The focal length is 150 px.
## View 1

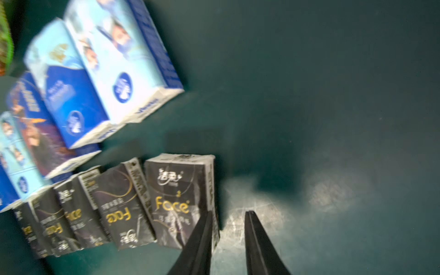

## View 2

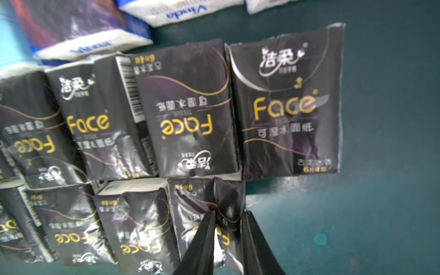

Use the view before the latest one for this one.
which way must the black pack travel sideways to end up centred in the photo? right
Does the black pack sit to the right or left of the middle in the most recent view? right
